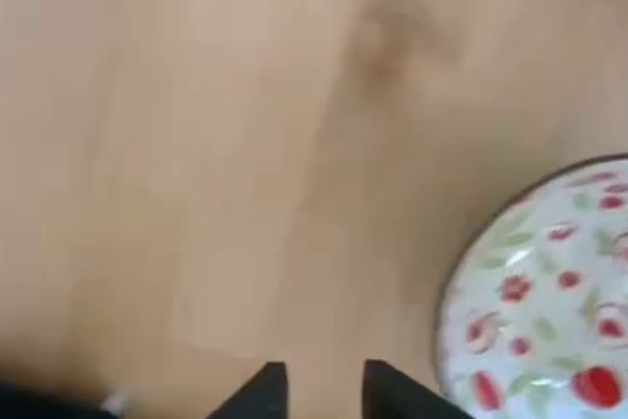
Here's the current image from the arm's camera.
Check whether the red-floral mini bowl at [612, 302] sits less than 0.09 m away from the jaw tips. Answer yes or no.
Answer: no
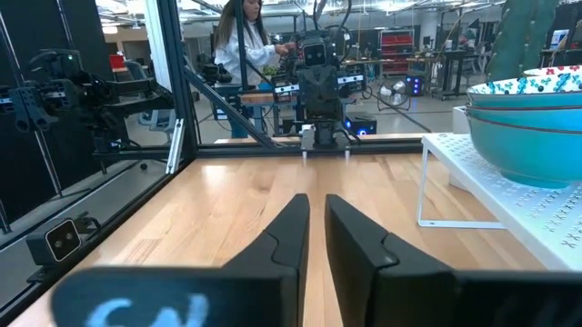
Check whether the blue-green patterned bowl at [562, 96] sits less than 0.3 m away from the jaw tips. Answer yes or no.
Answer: yes
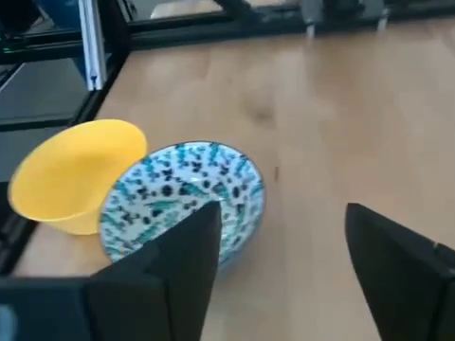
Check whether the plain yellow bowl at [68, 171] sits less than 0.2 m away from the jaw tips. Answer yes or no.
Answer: no
